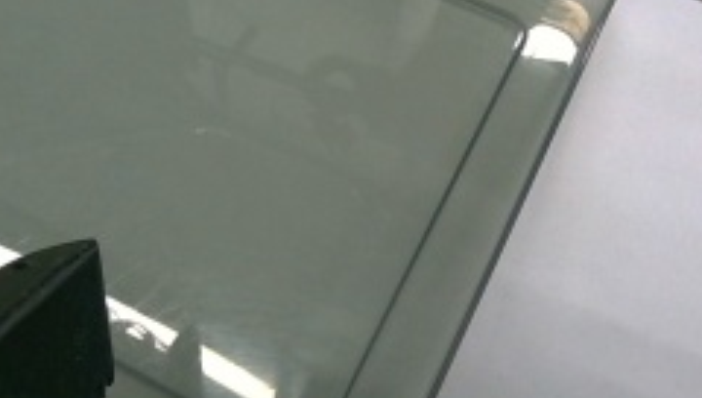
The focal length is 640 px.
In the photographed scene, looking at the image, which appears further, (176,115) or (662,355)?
(176,115)

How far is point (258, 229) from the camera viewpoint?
142 mm

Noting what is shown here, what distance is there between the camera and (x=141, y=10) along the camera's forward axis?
0.521 feet

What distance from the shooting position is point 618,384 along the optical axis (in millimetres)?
130

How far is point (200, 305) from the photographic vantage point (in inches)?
5.29

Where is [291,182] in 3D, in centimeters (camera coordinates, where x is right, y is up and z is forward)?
(-1.4, 0.4, 14.5)

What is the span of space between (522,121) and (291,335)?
7.1 cm

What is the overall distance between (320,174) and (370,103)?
0.067ft

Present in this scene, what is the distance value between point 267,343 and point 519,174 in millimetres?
67

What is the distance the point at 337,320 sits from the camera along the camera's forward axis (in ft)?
0.441

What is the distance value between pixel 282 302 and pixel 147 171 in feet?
0.145

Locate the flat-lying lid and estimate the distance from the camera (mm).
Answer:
(179,144), 149 mm

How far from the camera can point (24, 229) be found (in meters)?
0.140

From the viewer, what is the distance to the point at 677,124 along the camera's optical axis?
14.4 cm

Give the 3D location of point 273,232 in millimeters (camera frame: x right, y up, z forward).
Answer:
(-17, -8, 142)

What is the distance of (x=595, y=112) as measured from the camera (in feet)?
0.478

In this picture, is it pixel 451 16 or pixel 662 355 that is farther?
pixel 451 16
